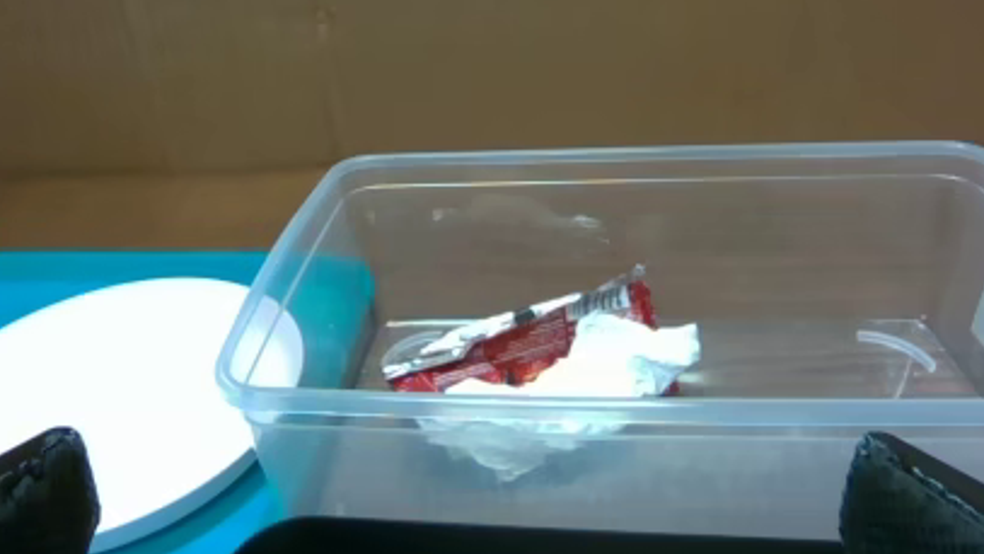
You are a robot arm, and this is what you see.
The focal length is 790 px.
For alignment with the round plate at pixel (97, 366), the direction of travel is left.
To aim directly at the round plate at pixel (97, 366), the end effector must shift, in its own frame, down.
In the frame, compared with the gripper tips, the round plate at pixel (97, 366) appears higher.
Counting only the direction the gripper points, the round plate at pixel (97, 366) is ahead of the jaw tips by 262 mm.
